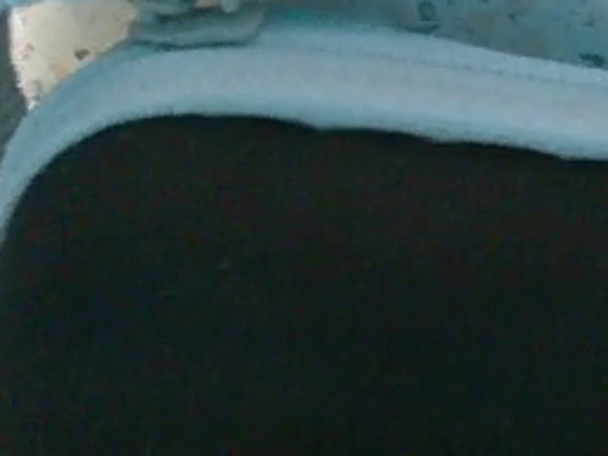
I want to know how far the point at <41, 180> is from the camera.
6.2 centimeters
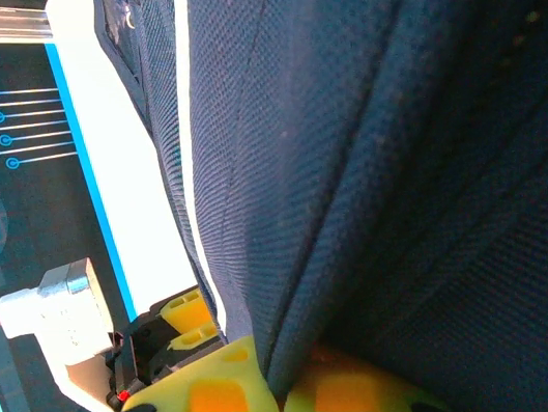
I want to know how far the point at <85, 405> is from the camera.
19.7 centimeters
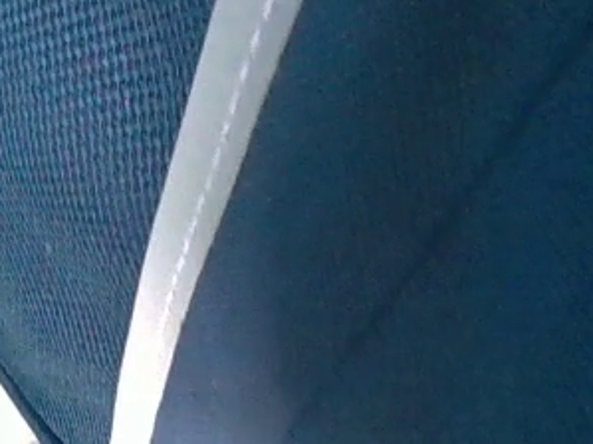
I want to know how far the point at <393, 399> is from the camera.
8.3 centimeters
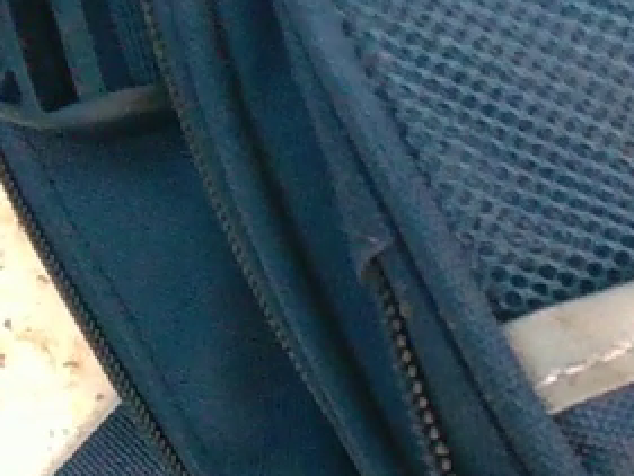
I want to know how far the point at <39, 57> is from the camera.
14.3 centimeters
